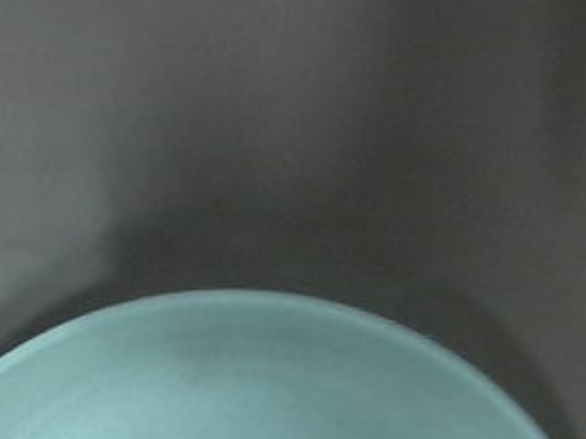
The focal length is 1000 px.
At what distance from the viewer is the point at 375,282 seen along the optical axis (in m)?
0.267

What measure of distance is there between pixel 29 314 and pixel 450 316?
0.112 metres

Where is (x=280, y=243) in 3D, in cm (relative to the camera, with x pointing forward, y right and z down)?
(26.3, -0.3, 0.6)

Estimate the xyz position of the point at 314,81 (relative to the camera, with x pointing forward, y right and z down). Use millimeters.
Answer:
(259, 5, -35)

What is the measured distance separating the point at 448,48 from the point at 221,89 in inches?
2.28

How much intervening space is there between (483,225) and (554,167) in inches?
0.92

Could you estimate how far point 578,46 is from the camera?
0.864ft

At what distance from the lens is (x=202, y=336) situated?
0.250 meters

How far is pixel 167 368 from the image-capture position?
258mm

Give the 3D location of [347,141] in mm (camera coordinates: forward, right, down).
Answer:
(261, 14, -20)

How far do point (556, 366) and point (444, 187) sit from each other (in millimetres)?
59

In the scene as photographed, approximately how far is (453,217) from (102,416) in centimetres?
10.6

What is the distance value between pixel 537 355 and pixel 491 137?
2.37 inches

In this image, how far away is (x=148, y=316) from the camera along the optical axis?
0.238 meters

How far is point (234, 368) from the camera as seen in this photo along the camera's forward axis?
0.852 feet

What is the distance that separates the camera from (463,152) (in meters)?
0.264

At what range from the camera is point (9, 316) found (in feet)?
0.851

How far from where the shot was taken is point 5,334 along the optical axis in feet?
0.852
